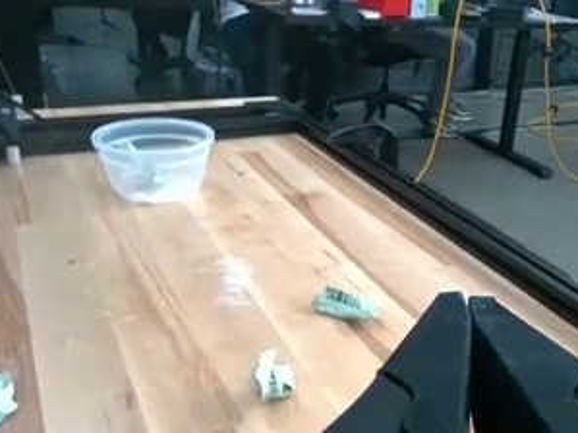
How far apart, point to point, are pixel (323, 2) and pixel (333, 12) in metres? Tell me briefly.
Best guess: 0.17m.
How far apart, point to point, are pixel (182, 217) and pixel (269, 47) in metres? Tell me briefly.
Best guess: 2.30m.
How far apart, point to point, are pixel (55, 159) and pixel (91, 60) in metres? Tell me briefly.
Best guess: 3.02m.
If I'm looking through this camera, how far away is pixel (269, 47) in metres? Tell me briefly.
Maybe 2.75m.
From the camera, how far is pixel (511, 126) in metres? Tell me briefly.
Depth: 3.34m.
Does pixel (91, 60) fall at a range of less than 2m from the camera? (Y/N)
N.
